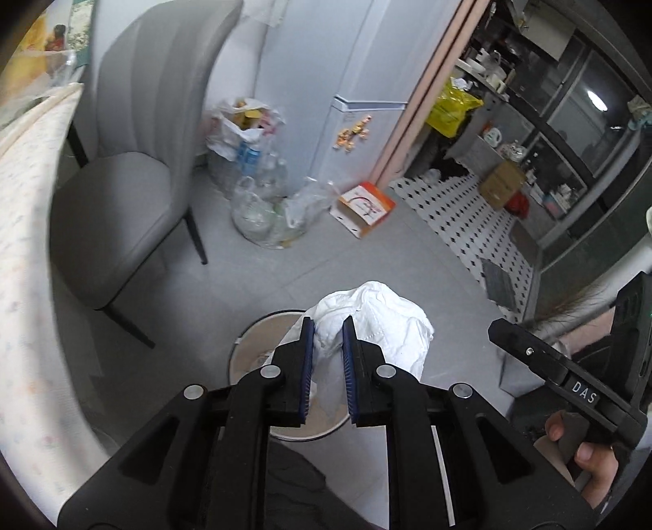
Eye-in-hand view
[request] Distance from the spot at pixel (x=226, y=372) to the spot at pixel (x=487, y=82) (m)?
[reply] I'd say 2.336 metres.
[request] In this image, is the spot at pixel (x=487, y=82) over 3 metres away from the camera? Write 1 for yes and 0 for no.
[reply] 0
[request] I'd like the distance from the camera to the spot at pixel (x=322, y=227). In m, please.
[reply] That's 1.151 metres.
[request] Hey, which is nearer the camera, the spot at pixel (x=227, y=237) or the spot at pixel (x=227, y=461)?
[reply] It looks like the spot at pixel (x=227, y=461) is nearer.
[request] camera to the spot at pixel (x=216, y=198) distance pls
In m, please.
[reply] That's 1.067 metres.
